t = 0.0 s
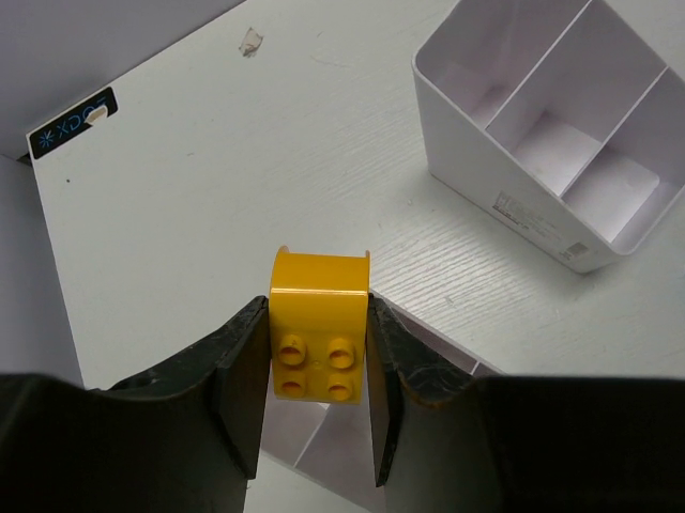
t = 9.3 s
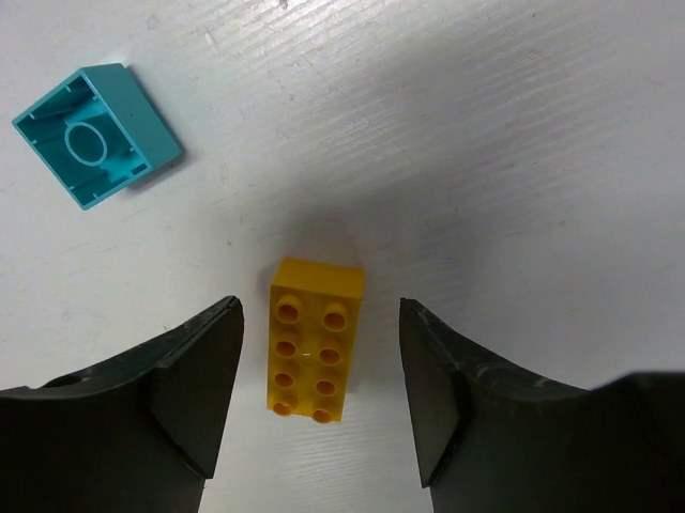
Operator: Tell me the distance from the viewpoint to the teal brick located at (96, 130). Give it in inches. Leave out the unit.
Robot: 4.8
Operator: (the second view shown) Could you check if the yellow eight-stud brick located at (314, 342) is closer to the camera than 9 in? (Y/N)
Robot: Y
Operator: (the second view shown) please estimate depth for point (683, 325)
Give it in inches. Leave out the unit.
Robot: 5.9
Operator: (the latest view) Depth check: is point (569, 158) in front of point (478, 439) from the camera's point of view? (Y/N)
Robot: N
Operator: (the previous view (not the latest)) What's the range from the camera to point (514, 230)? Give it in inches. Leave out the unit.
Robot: 12.2
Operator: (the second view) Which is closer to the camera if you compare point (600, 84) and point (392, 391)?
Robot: point (600, 84)
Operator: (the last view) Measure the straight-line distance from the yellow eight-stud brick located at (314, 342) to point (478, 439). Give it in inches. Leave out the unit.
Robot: 3.7
